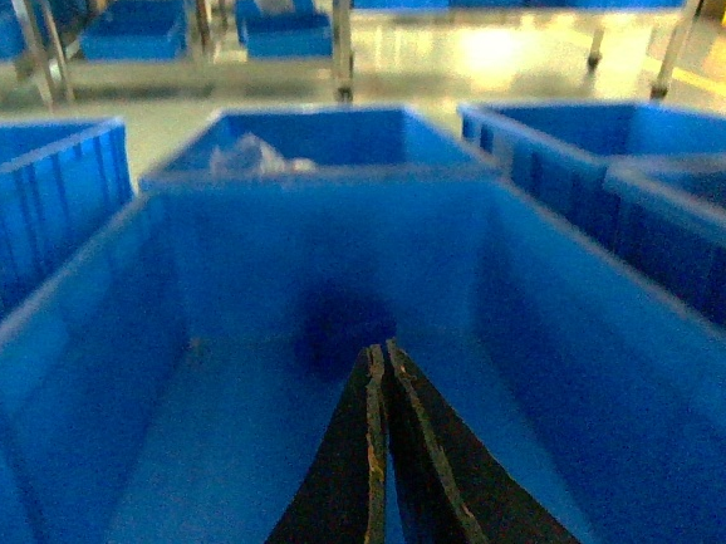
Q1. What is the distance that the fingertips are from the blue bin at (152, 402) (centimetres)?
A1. 35.1

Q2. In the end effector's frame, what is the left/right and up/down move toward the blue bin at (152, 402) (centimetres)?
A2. 15.1 to the left; 23.5 down

